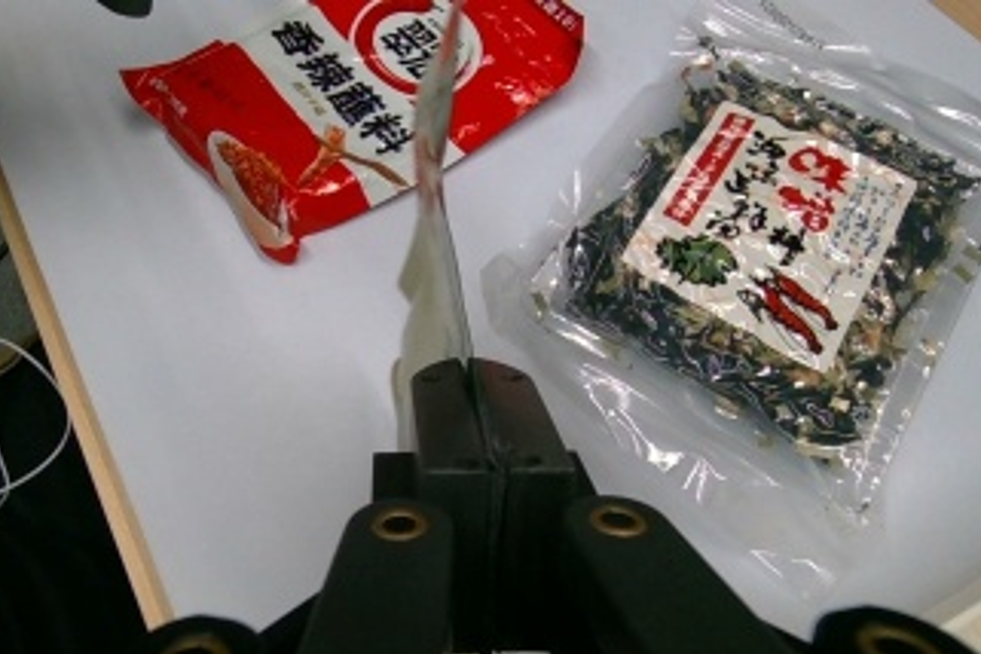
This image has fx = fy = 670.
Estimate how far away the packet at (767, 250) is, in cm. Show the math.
Actual size ≈ 17.9 cm
Opposite edges: (609, 130), (930, 373)
Apparent size = sqrt((930 - 609)^2 + (373 - 130)^2) = 403 px
Depth = focal length * actual size / apparent size = 670 * 17.9 / 403 = 29.8 cm
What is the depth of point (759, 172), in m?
0.318
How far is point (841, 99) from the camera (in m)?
0.336
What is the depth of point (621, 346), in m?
0.289
